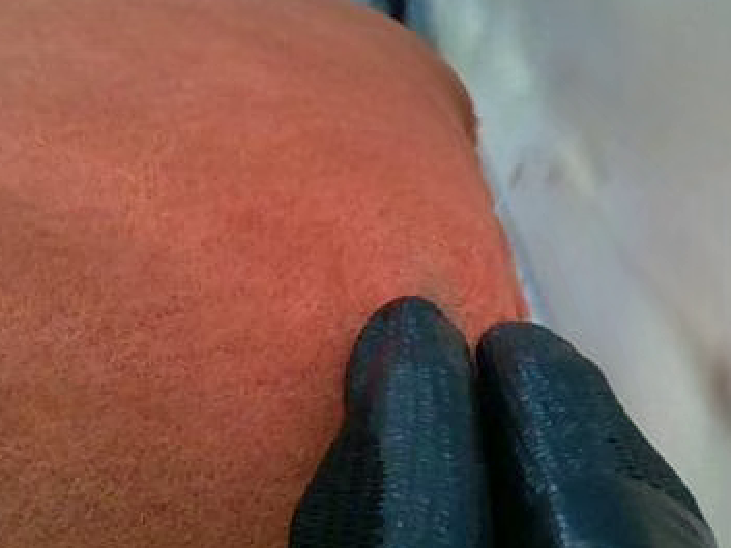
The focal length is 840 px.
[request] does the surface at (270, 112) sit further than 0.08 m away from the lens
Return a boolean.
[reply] True
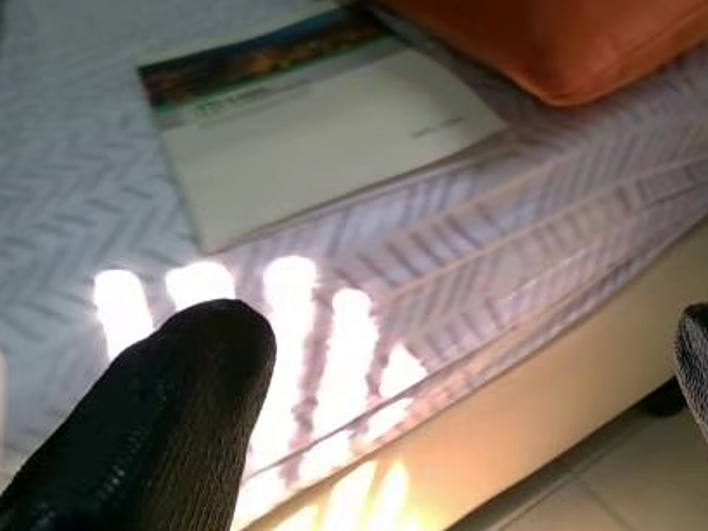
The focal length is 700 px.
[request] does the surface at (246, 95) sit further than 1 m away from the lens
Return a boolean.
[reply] False
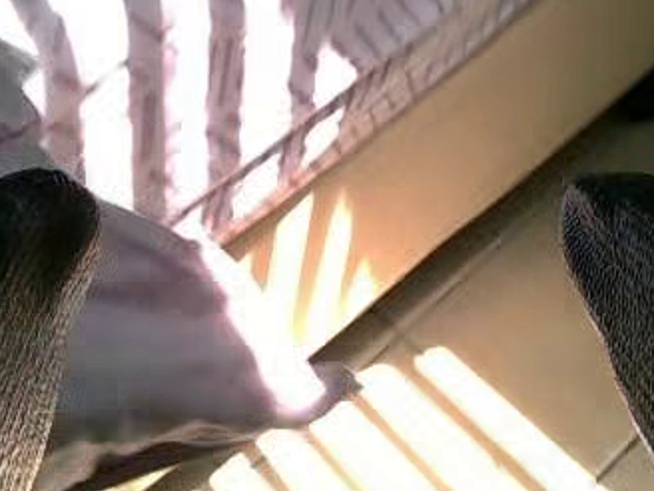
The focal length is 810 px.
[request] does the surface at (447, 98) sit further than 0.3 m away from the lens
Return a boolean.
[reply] True
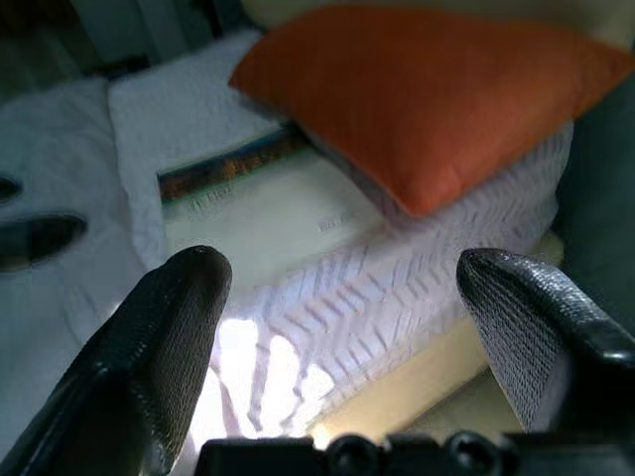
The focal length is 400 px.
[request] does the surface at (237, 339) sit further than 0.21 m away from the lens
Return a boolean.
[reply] True
